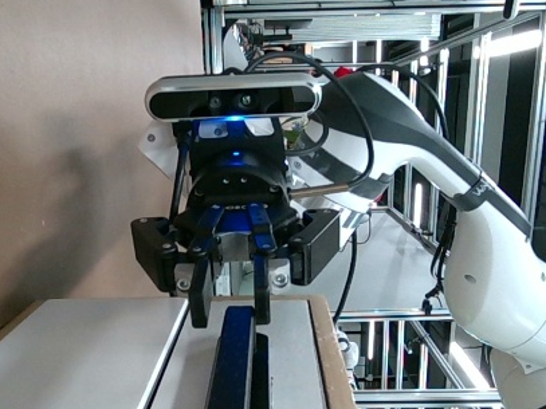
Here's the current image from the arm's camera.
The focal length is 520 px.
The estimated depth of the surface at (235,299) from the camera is 35.3 centimeters.
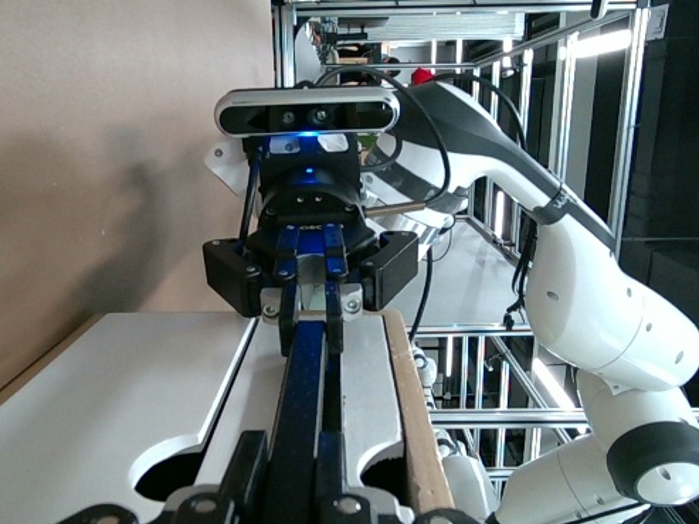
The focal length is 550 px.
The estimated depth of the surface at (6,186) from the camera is 27.2 centimeters.
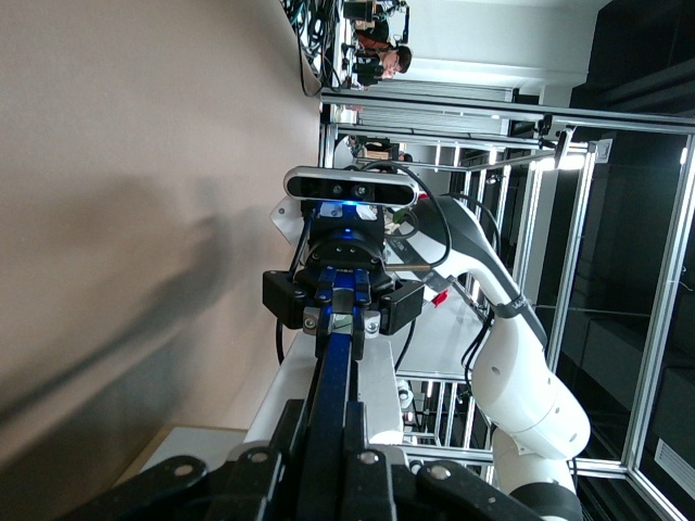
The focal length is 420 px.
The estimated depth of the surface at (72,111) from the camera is 23.7 centimeters.
